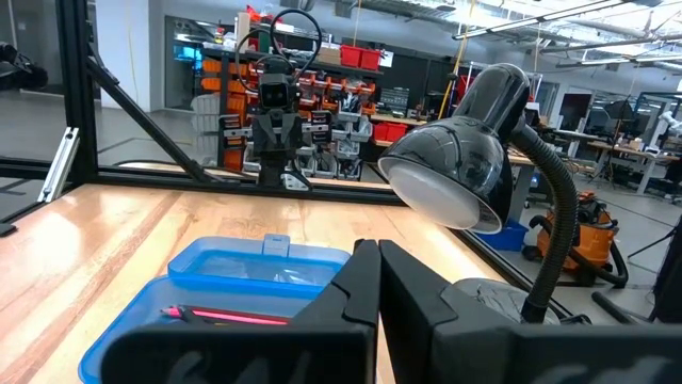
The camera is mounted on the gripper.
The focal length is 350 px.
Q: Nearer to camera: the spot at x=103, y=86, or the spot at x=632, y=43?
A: The spot at x=103, y=86.
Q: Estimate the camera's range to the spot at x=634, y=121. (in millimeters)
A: 4304 mm.
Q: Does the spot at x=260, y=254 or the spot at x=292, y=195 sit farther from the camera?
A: The spot at x=292, y=195.
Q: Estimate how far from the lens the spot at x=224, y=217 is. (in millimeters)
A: 619 mm.
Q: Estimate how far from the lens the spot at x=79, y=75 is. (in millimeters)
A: 600 mm.
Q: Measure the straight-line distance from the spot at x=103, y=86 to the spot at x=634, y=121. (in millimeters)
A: 5535 mm.
